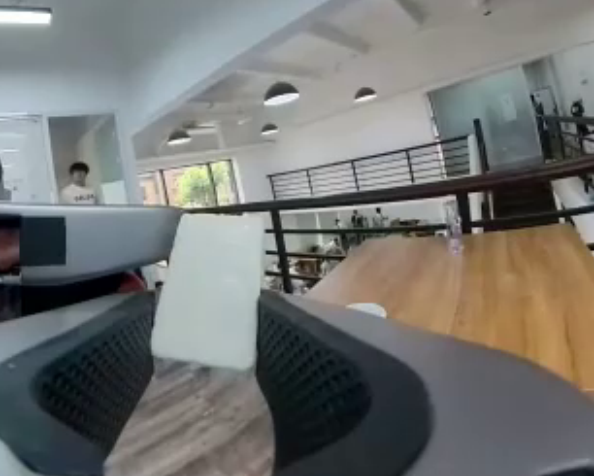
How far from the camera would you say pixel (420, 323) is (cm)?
Pixel (420, 323) sits 85.1 centimeters from the camera.
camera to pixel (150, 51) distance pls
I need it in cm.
Measured from the camera, pixel (150, 51) is 236.0 centimeters away.
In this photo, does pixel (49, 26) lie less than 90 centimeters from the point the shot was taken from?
no
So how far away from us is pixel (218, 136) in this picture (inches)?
Relative to the camera, pixel (218, 136) sits at a depth of 248.7 inches.
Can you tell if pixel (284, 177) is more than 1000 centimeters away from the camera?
no
